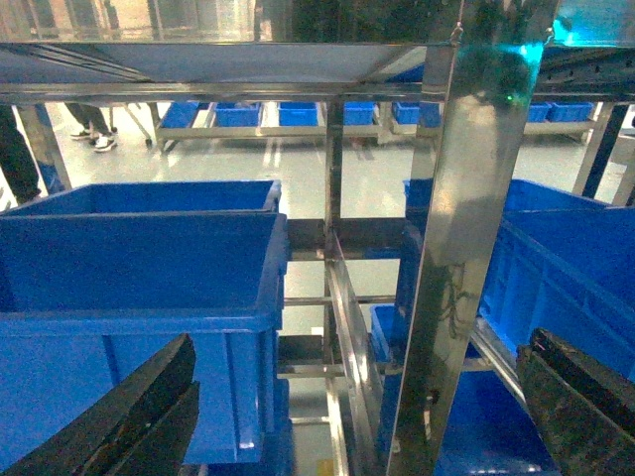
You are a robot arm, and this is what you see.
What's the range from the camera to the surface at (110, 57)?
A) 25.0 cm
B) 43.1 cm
A)

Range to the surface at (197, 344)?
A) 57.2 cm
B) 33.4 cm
B)

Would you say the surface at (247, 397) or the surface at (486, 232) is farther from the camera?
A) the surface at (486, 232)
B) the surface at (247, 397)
B)

